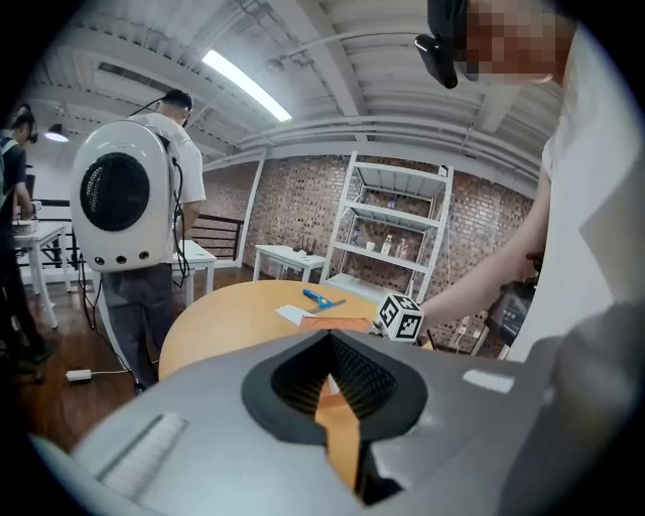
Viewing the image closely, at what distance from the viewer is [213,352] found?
0.26 meters

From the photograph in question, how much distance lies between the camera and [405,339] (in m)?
0.27

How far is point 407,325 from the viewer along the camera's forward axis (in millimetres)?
265

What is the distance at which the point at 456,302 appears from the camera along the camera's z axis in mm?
261

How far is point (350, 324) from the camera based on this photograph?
1.643 feet

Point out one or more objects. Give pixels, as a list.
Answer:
- white sheet (291, 314)
- white shelf (387, 214)
- white backpack (126, 190)
